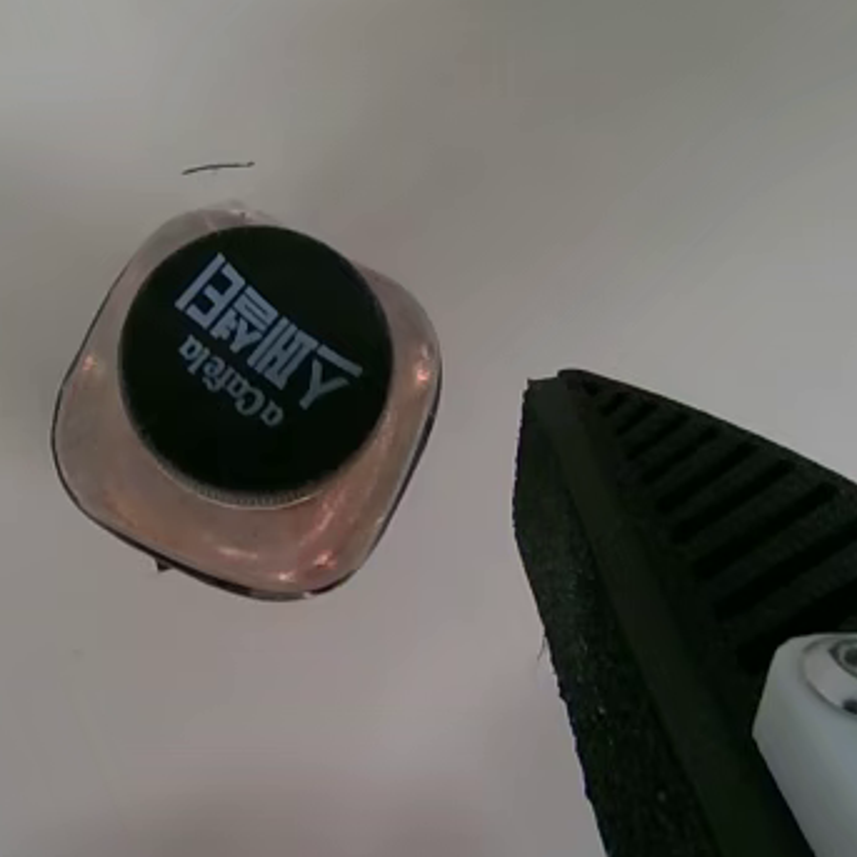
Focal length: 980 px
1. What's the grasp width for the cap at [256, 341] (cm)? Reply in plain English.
The real-world width of the cap at [256, 341] is close to 3.7cm.
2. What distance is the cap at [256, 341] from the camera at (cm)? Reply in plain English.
The camera is separated from the cap at [256, 341] by 13.3cm.
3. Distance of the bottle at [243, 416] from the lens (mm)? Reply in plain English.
The bottle at [243, 416] appears at a camera distance of 130mm.
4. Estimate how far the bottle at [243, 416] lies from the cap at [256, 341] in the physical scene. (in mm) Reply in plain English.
The cap at [256, 341] and the bottle at [243, 416] sit about 10mm from each other.
